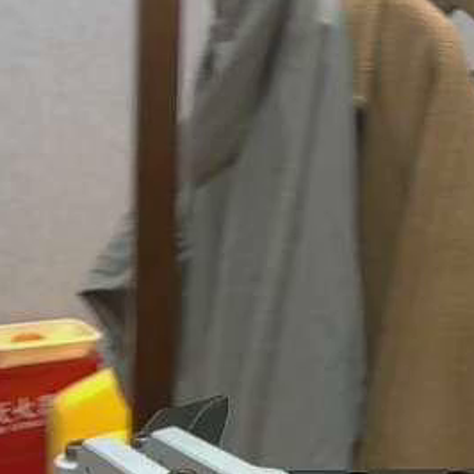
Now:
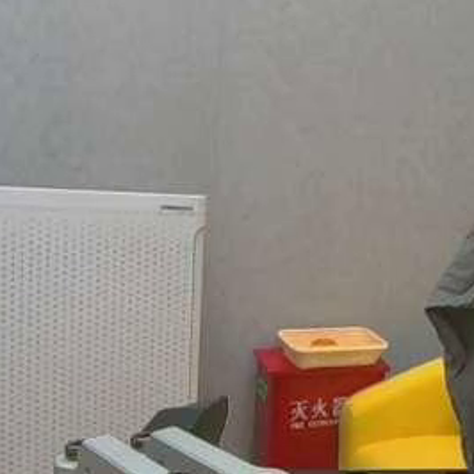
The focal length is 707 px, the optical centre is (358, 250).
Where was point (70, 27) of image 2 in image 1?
out of view
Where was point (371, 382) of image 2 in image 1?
[81, 376]
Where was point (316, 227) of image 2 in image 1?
[14, 213]
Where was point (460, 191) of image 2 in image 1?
hidden
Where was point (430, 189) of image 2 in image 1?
hidden
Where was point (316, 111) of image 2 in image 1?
[9, 87]
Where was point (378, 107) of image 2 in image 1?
[82, 85]
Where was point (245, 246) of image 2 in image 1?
out of view
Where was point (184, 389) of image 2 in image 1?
out of view
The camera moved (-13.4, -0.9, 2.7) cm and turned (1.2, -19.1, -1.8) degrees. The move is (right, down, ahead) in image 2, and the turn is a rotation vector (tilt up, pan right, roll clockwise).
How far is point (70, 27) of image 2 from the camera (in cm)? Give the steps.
Match in image 1: out of view, so can't triangulate
Depth ≈ 179.4 cm
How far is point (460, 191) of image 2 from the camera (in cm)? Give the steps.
Match in image 1: hidden, so can't triangulate
Depth ≈ 222.5 cm
